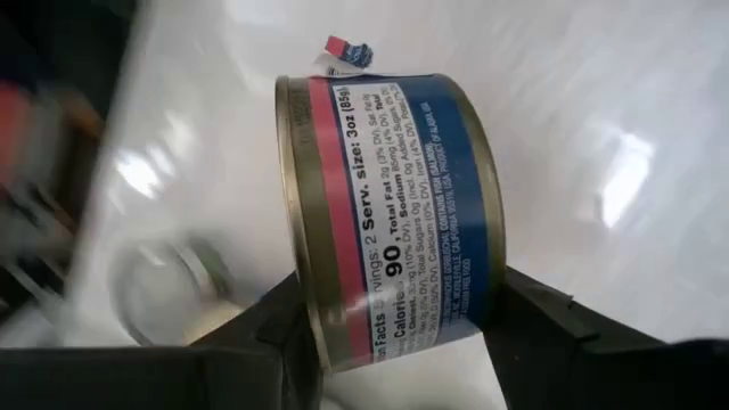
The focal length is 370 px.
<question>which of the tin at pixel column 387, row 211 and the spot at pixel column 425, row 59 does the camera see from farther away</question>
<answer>the spot at pixel column 425, row 59</answer>
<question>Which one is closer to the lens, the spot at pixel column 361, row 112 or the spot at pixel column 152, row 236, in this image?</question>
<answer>the spot at pixel column 361, row 112</answer>
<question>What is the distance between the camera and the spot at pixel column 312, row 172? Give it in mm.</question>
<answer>71 mm</answer>
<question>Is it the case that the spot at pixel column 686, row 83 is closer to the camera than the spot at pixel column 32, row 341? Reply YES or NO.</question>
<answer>YES</answer>
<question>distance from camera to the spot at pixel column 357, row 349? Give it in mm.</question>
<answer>79 mm</answer>
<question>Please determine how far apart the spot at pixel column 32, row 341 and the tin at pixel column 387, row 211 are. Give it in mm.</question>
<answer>456 mm</answer>
